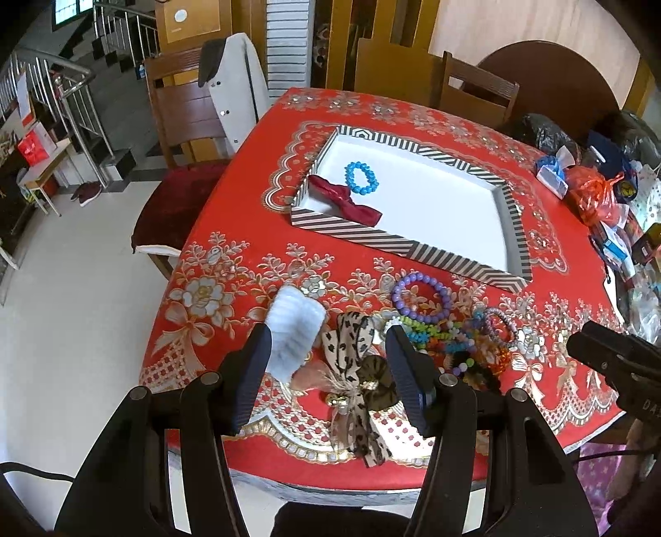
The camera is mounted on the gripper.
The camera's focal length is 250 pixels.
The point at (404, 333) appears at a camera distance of 0.108 meters.
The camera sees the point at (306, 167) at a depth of 0.380 meters.
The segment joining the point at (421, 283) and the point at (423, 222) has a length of 0.098 meters.
